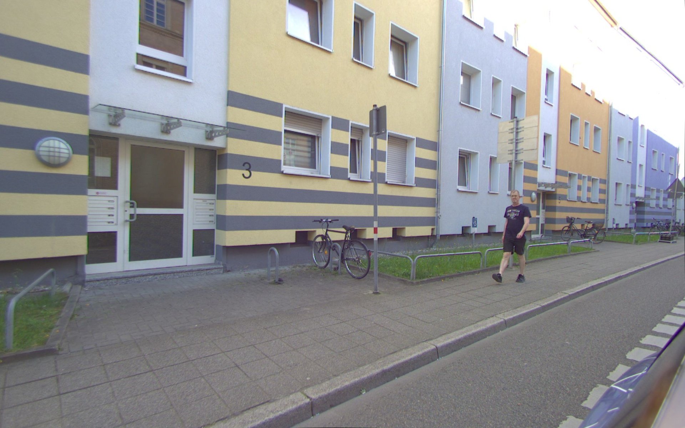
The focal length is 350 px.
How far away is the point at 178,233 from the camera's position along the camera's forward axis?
6380mm

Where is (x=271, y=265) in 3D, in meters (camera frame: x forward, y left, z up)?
(7.31, 1.38, -1.11)

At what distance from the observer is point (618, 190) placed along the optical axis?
21.7 m

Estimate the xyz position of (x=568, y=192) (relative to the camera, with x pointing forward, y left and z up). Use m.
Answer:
(17.15, -11.14, 0.79)

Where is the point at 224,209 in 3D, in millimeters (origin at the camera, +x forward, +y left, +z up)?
(6574, 2100, 14)

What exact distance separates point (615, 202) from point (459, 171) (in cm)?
1640

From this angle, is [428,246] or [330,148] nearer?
[330,148]

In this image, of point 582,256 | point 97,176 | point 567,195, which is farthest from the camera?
point 567,195

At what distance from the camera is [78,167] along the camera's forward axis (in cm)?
507

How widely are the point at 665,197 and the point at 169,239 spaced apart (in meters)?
35.7

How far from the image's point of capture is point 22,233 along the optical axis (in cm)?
466

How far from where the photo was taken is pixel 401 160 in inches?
402

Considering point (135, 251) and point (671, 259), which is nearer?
point (135, 251)

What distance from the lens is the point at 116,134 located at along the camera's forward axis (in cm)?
567

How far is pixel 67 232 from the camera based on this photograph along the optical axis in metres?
4.97

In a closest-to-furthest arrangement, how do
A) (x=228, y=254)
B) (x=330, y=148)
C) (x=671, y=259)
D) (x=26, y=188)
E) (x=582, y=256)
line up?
(x=26, y=188)
(x=228, y=254)
(x=330, y=148)
(x=582, y=256)
(x=671, y=259)

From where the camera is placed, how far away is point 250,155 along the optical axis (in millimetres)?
6789

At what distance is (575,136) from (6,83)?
70.7 ft

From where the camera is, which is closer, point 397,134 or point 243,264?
point 243,264

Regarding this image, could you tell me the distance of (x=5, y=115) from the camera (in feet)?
14.9

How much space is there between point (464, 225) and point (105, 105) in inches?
425

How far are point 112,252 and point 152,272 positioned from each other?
0.71m

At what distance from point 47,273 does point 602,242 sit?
18.7 meters
